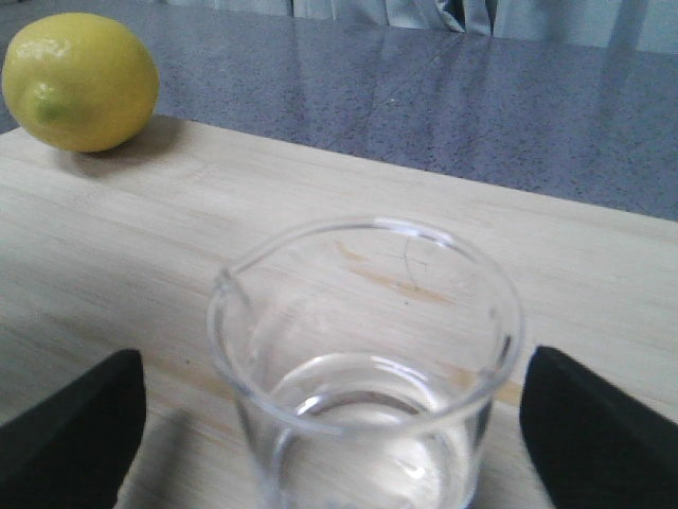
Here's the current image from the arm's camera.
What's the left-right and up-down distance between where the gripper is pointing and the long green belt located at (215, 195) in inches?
There isn't a long green belt in this view.
